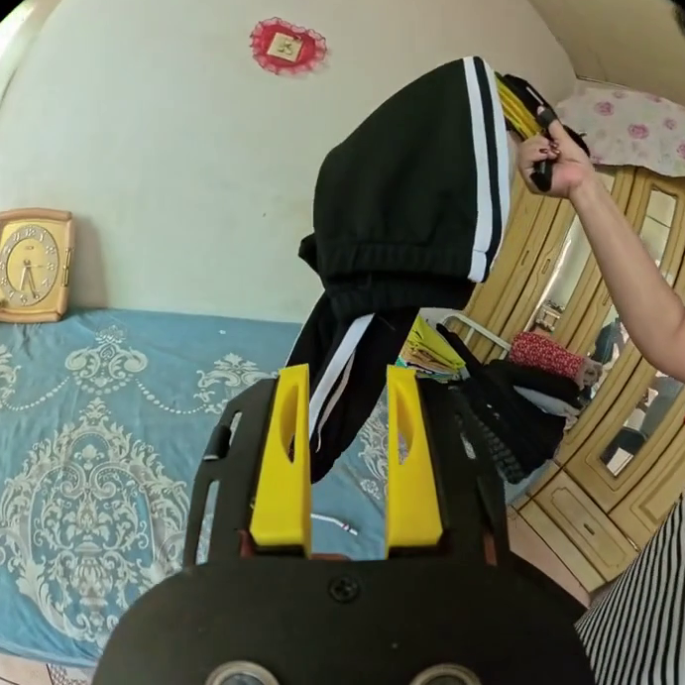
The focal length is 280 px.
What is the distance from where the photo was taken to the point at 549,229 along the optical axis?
65.11 inches

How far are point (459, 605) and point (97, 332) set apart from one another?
4.693 feet

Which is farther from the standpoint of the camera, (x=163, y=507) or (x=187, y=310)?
(x=187, y=310)

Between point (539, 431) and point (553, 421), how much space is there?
23.1cm

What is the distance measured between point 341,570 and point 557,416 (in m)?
1.659

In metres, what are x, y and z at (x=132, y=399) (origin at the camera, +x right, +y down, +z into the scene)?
(-0.688, 0.166, 0.744)

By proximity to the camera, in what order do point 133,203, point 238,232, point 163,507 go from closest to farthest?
point 163,507
point 133,203
point 238,232

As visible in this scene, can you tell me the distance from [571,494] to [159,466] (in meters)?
2.573

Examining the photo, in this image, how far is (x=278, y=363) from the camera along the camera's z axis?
1248 mm

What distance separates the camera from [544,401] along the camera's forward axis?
4.257 feet

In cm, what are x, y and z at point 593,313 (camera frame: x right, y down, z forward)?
(173.6, -26.2, 147.2)

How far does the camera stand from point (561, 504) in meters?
1.538

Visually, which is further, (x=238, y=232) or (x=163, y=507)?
(x=238, y=232)

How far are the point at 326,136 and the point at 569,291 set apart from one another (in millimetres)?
1941

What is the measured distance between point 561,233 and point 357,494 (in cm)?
217.9

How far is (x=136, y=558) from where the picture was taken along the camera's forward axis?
35.8 centimetres

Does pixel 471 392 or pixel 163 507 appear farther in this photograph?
pixel 471 392

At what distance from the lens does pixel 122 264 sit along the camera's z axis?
109.5 centimetres

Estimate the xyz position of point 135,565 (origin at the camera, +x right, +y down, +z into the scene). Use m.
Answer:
(-0.426, 0.429, 0.344)

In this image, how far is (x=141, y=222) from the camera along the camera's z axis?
1057 mm

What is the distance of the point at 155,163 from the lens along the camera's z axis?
0.954 metres

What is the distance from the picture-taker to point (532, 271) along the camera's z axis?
5.935ft

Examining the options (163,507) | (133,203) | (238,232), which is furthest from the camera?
(238,232)
